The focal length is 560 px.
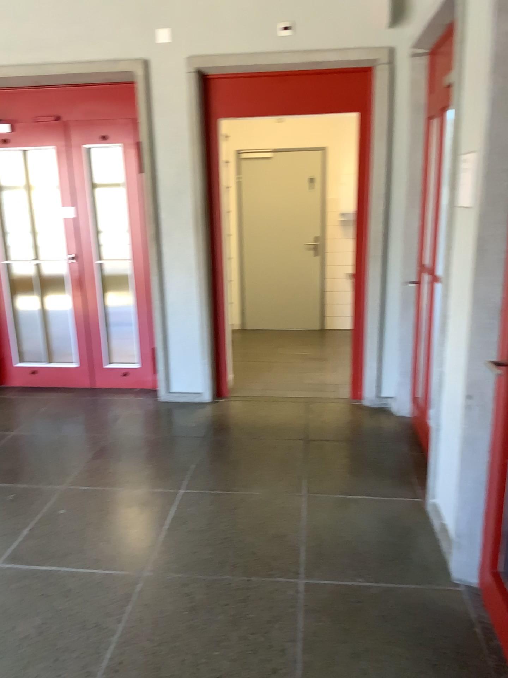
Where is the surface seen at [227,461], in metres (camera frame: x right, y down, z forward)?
(-0.15, 0.78, 3.40)

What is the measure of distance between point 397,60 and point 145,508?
3.15 meters

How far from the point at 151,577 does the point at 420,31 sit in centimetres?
306

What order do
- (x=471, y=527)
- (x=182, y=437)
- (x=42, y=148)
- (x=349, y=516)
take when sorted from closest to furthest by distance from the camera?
1. (x=471, y=527)
2. (x=349, y=516)
3. (x=182, y=437)
4. (x=42, y=148)

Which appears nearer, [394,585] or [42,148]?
[394,585]

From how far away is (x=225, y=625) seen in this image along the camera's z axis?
211cm

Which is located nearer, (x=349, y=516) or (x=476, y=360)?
(x=476, y=360)

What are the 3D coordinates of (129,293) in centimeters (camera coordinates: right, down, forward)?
(-99, -30, 452)

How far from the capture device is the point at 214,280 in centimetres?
422

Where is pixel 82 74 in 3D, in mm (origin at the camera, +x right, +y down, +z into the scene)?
(-1195, -1799, 3928)

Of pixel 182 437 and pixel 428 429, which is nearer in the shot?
pixel 428 429

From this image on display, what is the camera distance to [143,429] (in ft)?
12.7

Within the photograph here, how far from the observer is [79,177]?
4.32 metres

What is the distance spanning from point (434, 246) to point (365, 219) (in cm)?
97

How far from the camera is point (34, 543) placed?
2.62 m

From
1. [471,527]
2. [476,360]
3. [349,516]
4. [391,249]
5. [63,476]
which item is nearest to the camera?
[476,360]

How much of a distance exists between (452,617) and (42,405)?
3.33m

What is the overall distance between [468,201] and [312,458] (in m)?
1.92

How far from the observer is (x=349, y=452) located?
3469mm

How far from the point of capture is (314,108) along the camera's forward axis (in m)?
3.85

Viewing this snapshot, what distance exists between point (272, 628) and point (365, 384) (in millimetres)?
2420

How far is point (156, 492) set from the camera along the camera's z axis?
120 inches

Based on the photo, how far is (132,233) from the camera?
4328mm
